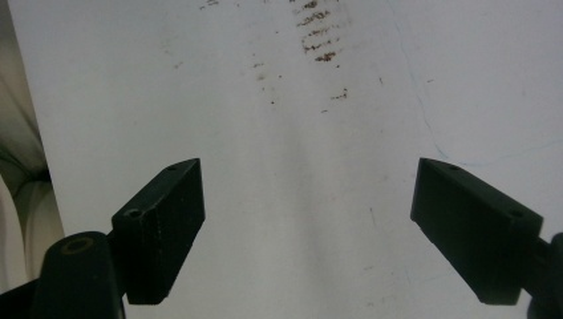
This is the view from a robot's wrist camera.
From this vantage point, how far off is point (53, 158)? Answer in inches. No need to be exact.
9 in
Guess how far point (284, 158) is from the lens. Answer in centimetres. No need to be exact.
23 cm
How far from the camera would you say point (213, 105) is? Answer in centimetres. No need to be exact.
23 cm
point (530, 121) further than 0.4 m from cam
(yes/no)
no
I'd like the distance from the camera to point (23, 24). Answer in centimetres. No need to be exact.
24 cm
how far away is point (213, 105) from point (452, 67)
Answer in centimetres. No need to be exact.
19 cm
